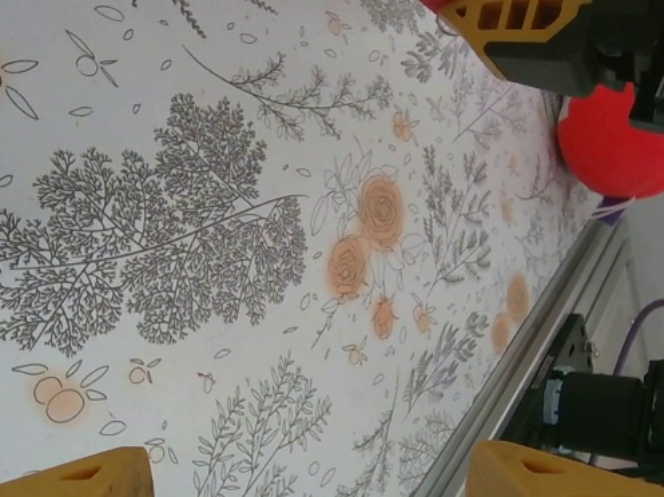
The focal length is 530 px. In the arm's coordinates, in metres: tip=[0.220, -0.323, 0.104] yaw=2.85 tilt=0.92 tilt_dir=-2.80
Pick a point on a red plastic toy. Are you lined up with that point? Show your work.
Red plastic toy: pixel (625, 142)
Spot straight below the gripper: (83, 403)
Error right in the image ≈ 0.413 m
Error up in the image ≈ 0.153 m
Image right, in the arm's axes = (cos(yaw), sin(yaw)) = (cos(2.85), sin(2.85)) = (-0.958, 0.287)
Image up, in the arm's axes = (-sin(yaw), cos(yaw)) = (-0.287, -0.958)
Move = error right × image right + error up × image up = 0.413 × (-0.958, 0.287) + 0.153 × (-0.287, -0.958) = (-0.440, -0.028) m
Goal = tip + move = (0.220, -0.323) + (-0.440, -0.028) = (-0.220, -0.351) m
Distance to move = √((-0.440)² + (-0.028)²) = 0.441 m
Lined up (within 0.02 m)? 0.441 ≥ 0.02, so no
